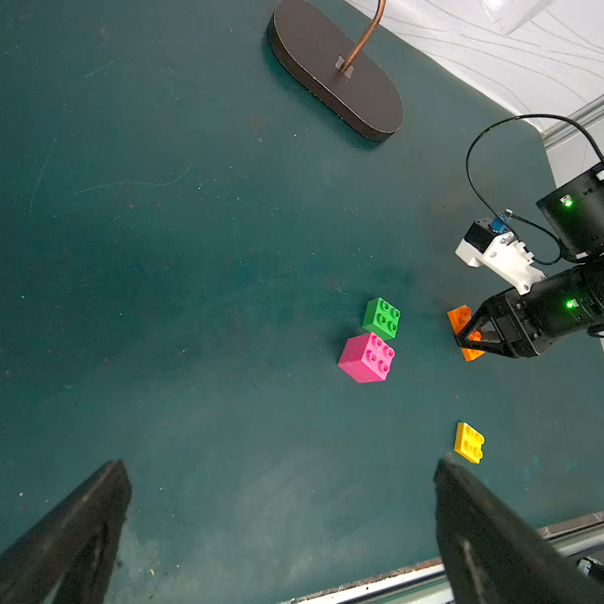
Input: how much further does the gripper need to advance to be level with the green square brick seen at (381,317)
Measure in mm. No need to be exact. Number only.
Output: 243
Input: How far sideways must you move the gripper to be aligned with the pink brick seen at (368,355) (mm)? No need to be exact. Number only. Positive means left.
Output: -76
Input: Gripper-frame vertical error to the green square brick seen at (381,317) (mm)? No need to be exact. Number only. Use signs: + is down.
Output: 95
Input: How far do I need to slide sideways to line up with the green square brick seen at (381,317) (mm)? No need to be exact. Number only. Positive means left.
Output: -101
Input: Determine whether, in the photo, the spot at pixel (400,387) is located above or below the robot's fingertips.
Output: above
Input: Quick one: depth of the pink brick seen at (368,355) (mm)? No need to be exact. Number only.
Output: 310
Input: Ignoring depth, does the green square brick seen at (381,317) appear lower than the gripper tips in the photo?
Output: no
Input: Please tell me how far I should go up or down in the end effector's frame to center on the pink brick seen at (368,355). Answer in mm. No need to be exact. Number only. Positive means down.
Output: 101
